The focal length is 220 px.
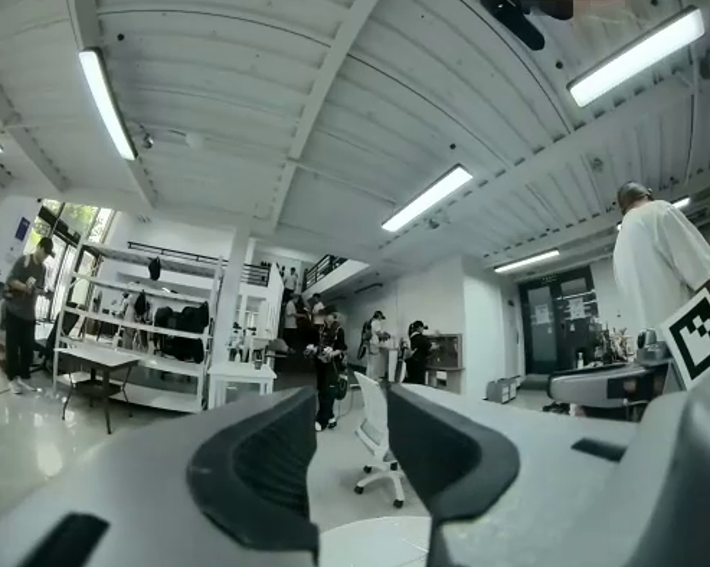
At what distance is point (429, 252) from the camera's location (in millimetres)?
4106

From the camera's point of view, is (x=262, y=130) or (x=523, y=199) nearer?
(x=262, y=130)

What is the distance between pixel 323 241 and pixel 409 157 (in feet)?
6.777

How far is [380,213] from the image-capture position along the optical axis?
3051 millimetres

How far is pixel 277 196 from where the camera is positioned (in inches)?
96.08

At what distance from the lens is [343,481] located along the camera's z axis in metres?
1.355

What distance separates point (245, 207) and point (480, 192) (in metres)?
3.253

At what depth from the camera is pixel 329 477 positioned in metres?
1.402

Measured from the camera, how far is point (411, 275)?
4950 millimetres

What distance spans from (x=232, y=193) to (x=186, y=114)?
1268 millimetres

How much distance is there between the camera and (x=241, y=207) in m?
2.980

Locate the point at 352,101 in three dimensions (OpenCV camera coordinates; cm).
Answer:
(-2.2, -151.8, 149.7)

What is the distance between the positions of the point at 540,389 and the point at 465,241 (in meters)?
3.812

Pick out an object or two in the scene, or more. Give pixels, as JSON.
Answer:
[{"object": "table", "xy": [373, 550]}]

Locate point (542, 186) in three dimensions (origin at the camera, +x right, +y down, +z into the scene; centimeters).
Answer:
(238.6, -123.7, 213.3)

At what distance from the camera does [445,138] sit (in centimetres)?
177.3

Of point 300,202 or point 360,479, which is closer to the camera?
point 360,479

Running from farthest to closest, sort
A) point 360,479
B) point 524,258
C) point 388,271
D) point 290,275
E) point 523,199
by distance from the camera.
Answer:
point 290,275 → point 388,271 → point 524,258 → point 523,199 → point 360,479
